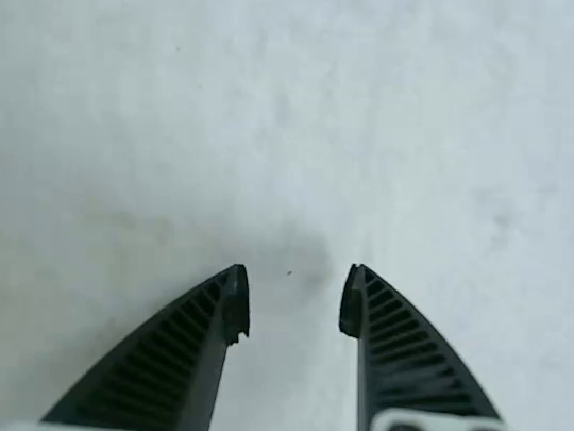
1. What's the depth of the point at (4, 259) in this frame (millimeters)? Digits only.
117
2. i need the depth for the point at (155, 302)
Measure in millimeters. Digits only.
125
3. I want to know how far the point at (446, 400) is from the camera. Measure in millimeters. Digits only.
85
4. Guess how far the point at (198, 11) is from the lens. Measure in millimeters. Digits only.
125
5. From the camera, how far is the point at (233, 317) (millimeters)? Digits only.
116
